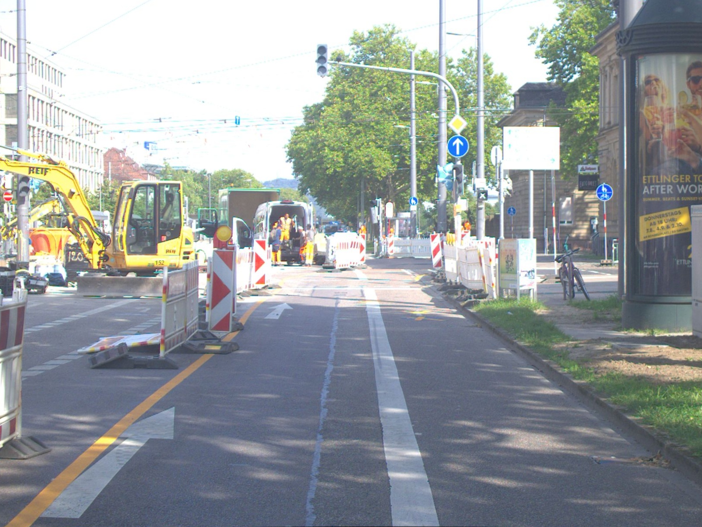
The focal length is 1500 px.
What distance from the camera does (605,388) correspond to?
1418 centimetres

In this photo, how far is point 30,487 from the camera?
8.97m

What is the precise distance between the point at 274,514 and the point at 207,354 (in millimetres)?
10156

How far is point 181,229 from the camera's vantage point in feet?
109

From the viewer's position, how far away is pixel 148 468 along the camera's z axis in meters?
9.67

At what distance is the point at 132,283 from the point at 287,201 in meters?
32.4

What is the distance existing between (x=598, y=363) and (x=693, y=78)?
250 inches

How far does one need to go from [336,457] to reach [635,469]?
2066mm

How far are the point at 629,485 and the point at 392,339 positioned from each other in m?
11.9

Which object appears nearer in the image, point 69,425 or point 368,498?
point 368,498

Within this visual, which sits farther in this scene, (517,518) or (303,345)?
(303,345)

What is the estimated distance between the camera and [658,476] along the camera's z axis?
993 cm

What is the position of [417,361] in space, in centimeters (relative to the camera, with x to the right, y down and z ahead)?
(81, 117, 1807)

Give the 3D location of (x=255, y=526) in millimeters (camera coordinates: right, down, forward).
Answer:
(-507, 1389, 8004)

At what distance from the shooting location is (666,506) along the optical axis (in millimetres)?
8805

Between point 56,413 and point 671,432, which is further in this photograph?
point 56,413

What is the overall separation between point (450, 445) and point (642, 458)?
1.40 m

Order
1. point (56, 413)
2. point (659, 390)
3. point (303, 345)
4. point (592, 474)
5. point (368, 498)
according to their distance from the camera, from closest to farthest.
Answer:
1. point (368, 498)
2. point (592, 474)
3. point (56, 413)
4. point (659, 390)
5. point (303, 345)

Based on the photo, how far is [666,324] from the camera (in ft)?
69.9

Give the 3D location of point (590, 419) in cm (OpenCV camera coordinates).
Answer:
(208, 134, 1301)

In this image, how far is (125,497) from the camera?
341 inches

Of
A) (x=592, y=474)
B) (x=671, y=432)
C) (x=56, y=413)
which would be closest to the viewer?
(x=592, y=474)

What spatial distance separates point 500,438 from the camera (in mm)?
11452
